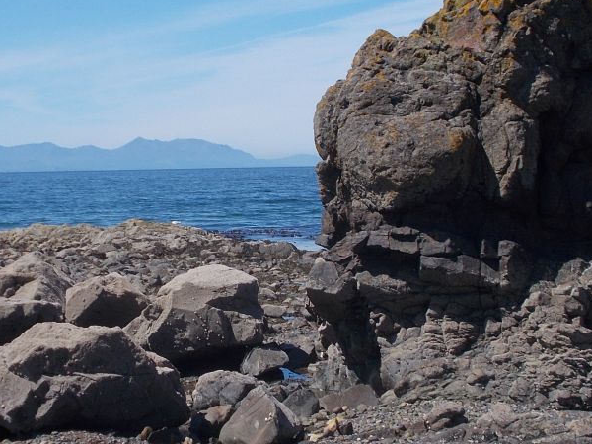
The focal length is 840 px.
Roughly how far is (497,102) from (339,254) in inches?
125

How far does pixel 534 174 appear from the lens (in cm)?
1221

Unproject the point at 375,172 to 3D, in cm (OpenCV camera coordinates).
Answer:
(114, -72, 1227)

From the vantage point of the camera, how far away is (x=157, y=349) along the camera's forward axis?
15069mm

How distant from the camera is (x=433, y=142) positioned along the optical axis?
11.9m

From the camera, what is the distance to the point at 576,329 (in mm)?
11324

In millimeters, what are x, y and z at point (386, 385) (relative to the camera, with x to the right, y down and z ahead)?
(1311, 2381, 12383)

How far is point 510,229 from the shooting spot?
12.5 meters

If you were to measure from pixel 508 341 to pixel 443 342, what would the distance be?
89cm

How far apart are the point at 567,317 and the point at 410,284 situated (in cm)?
216

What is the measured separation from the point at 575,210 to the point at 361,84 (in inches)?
143

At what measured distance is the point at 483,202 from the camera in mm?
12421

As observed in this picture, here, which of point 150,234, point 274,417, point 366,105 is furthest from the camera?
point 150,234

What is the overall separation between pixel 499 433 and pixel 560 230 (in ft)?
12.4

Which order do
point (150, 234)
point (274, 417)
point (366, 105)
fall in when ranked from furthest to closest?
point (150, 234) > point (366, 105) > point (274, 417)

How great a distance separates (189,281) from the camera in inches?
634

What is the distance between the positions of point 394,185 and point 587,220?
2914 mm

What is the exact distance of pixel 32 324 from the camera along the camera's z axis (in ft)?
45.0

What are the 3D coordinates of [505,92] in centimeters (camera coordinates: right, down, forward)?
(295, -183, 1216)

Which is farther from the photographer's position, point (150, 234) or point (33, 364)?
point (150, 234)

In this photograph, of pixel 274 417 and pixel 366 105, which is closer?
pixel 274 417

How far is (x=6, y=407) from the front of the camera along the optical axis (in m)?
11.0
